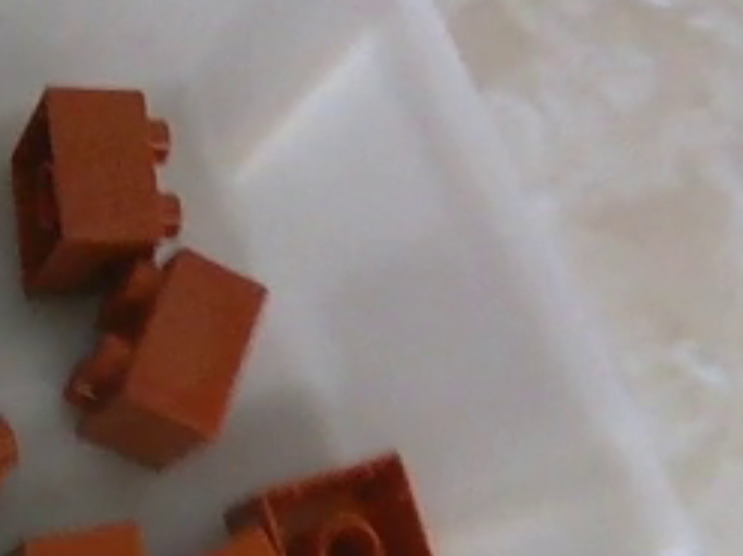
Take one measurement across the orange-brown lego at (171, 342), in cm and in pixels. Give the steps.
Physical span: about 4.0 cm
Opposite edges: (123, 453), (208, 260)
Span in the image = sqrt((208 - 123)^2 + (453 - 260)^2) = 211 px
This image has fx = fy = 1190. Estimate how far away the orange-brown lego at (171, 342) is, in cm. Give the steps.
Distance = focal length * physical span / span in the image = 1190 * 4.0 / 211 = 22.6 cm
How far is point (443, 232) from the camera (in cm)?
21.0
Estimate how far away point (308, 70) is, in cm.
23.0
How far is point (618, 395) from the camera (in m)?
0.196
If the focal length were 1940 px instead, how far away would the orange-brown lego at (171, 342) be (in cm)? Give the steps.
Distance = focal length * physical span / span in the image = 1940 * 4.0 / 211 = 36.8 cm
